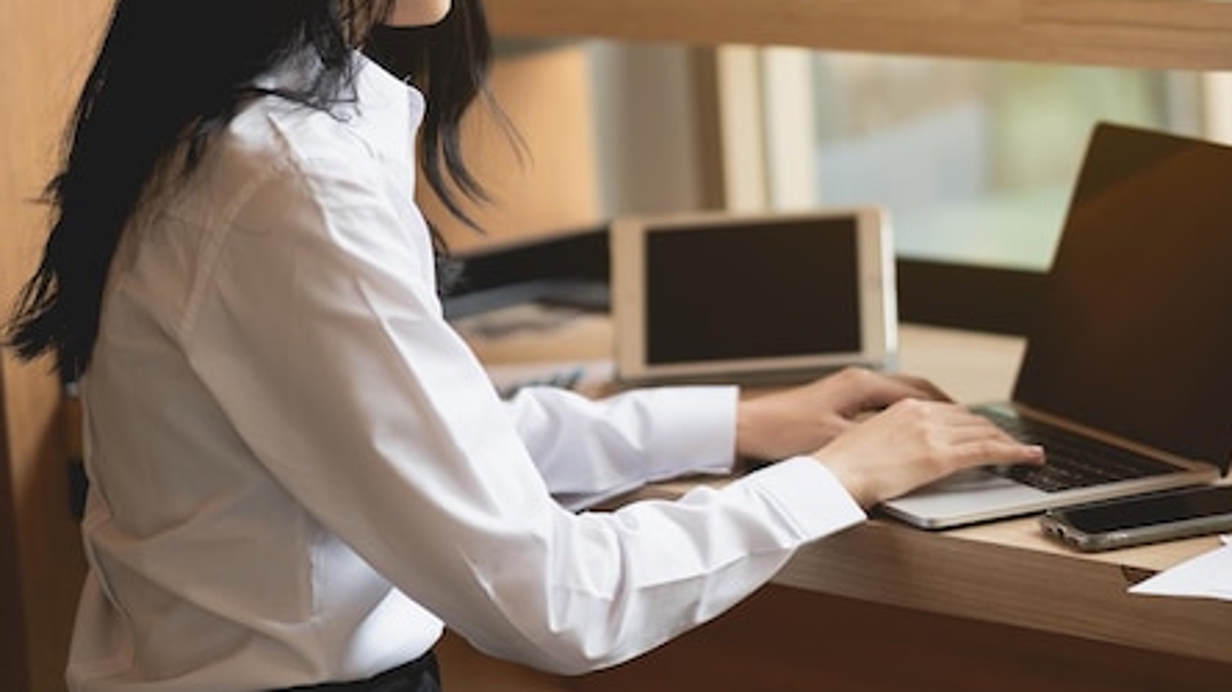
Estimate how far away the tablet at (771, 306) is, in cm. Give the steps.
Opposite edges: (612, 303), (896, 292)
True size ~ 20.8 cm
Size in the image = sqrt((896 - 612)**2 + (303 - 292)**2) = 284 px
Focal length ~ 4080 px
Distance from the camera = focal length * true size / size in the image = 4080 * 20.8 / 284 = 298.8 cm
